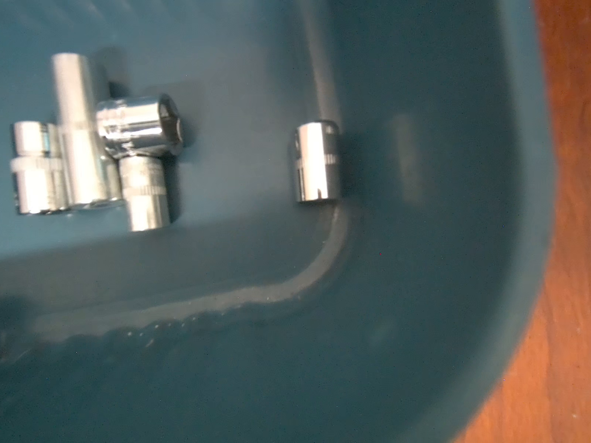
Looking at the image, how far left or right of the fingertips is the short socket at x=139, y=128? I need it in millimetres. No need to be exact. -> left: 53 millimetres
In the left-right direction, how far is the long chrome cylindrical socket at x=80, y=89 from the fingers? I need it in millimetres. No need to be exact. -> left: 75 millimetres
How far forward of the tool tip is the short socket at x=139, y=128, along the tool axis? I need it in millimetres. No need to be exact. -> 27 millimetres
